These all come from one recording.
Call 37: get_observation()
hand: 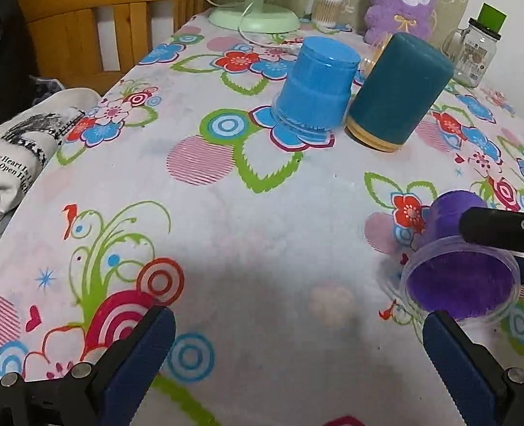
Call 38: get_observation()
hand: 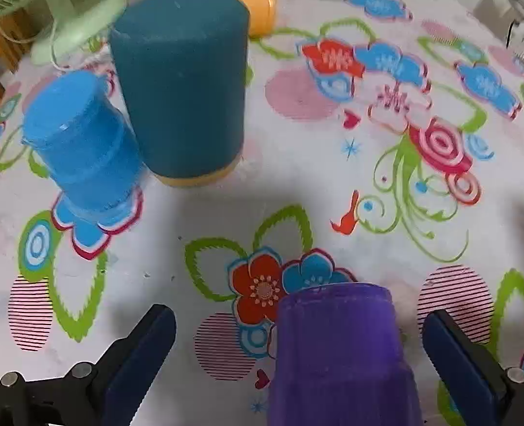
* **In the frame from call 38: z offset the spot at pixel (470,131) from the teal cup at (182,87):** 0.082 metres
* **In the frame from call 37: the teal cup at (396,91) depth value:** 0.220 metres
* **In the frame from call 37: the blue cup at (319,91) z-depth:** 0.239 metres
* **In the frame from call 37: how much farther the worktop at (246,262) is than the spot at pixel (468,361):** 0.120 metres
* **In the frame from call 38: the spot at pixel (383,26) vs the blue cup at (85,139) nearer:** the blue cup at (85,139)
